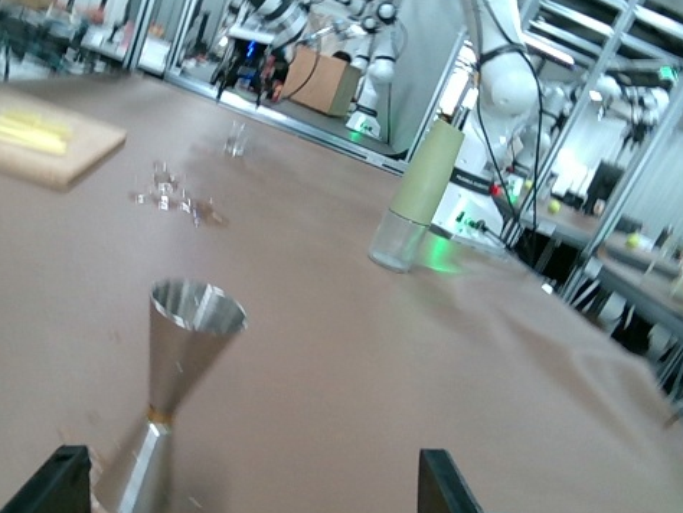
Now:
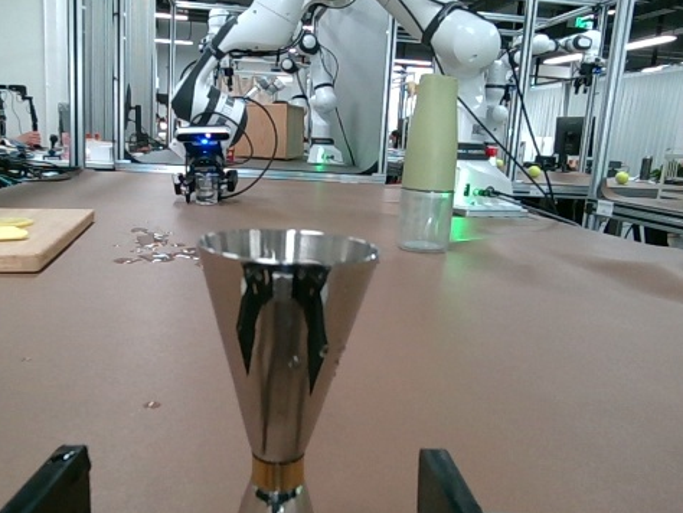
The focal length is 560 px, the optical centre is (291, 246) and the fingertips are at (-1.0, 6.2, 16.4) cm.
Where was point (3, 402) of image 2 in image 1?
[16, 302]
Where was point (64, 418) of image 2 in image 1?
[53, 327]
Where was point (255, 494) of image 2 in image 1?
[146, 422]
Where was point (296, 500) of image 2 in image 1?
[165, 433]
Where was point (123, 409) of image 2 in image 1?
[94, 332]
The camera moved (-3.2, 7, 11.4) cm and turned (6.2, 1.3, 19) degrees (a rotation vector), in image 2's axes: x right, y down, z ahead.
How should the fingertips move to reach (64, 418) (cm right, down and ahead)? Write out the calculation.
In image 1: (53, 327)
Lens distortion: small
Without the rotation = (53, 327) rotated by (-6.2, -1.3, -19) degrees = (82, 469)
Shift in y = 469 - 418 = 51 px
Pixels from centre = 469 - 246 = 223 px
Depth = (focal length * move down - pixels from centre * move ahead) / shift = (560 * 7 - 223 * 11.4) / 51 = (3920 - 2542.2) / 51 = 1377.8 / 51 = 27.0 cm
Right of the camera = (x - centre x) * depth / focal length = (64 - 291) * 27.0 / 560 = -10.9 cm
Down from the camera = (y - centre y) * depth / focal length = (418 - 246) * 27.0 / 560 = 8.3 cm
Offset = (right, down, depth) - fingertips = (-10.9, 8.3, 27.0) - (-1.0, 6.2, 16.4) = (-9.9, 2.1, 10.6) cm
Between the fingers? no
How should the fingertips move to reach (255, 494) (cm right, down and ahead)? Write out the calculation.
In image 1: (146, 422)
Lens distortion: small
Without the rotation = (146, 422) rotated by (-6.2, -1.3, -19) degrees = (205, 534)
Shift in x = 205 - 255 = -50 px
Pixels from centre = 205 - 291 = -86 px
Depth = (focal length * move right - pixels from centre * move ahead) / shift = (560 * (-3.2) - (-86) * 11.4) / (-50) = (-1792 - (-980.4)) / (-50) = -811.6 / (-50) = 16.2 cm
Right of the camera = (x - centre x) * depth / focal length = (255 - 291) * 16.2 / 560 = -1.0 cm
Down from the camera = (y - centre y) * depth / focal length = (494 - 246) * 16.2 / 560 = 7.2 cm
Offset = (right, down, depth) - fingertips = (-1.0, 7.2, 16.2) - (-1.0, 6.2, 16.4) = (0.0, 1.0, -0.2) cm
Between the fingers? yes
